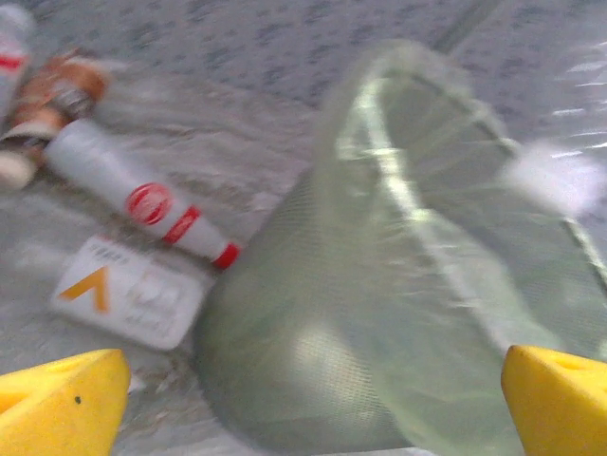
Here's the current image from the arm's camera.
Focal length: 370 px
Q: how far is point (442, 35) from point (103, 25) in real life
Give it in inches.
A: Looks like 24.4 in.
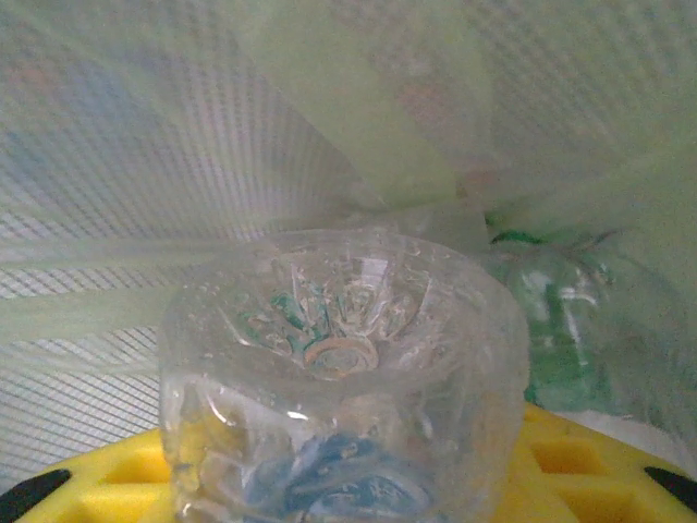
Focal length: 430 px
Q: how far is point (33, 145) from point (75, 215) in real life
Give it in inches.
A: Looks like 1.0 in.
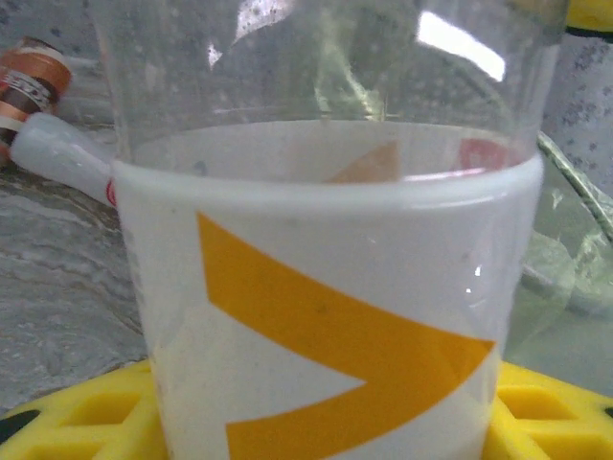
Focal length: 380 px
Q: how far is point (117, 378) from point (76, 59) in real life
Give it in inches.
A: Looks like 21.8 in.
